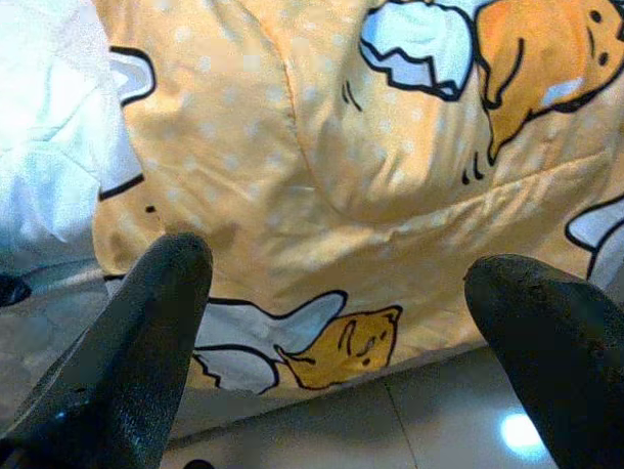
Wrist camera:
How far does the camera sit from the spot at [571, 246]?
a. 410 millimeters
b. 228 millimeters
a.

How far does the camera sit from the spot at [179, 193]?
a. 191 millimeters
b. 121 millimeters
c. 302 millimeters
c.

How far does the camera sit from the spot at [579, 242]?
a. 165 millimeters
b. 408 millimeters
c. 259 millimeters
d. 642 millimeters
b.

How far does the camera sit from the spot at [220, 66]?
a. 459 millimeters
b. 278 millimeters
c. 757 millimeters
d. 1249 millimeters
b.

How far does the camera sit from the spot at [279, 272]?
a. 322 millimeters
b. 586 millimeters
a.

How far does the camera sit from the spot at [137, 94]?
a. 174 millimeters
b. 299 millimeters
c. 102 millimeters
b.

